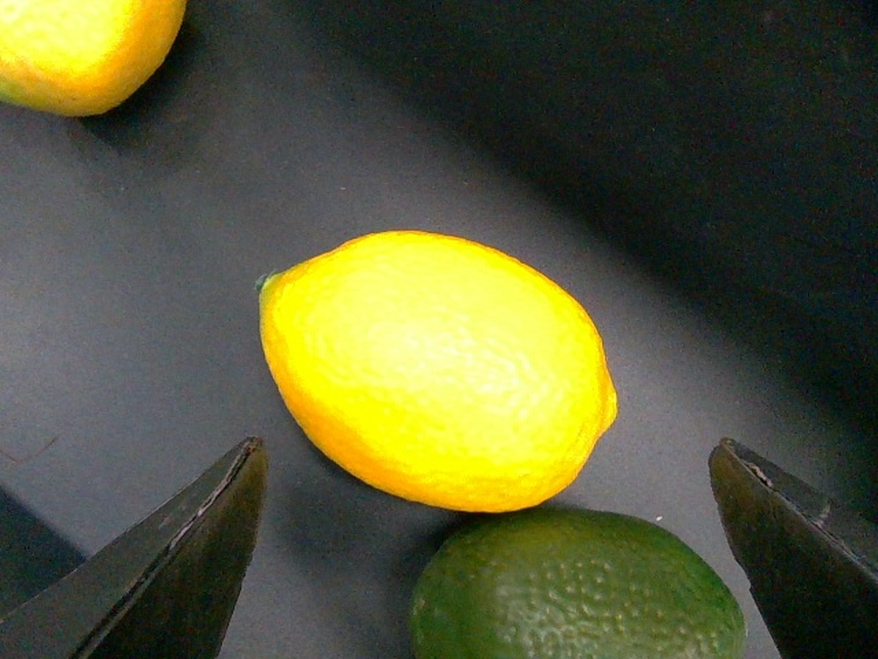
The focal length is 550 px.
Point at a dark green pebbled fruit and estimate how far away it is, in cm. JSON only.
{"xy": [576, 593], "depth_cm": 12.1}
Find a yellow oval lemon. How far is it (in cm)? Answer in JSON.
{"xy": [435, 368], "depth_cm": 11.6}
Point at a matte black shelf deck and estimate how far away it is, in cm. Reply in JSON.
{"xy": [139, 273], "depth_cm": 17.3}
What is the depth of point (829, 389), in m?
0.179
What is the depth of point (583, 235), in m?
0.183
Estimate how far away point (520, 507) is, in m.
0.128
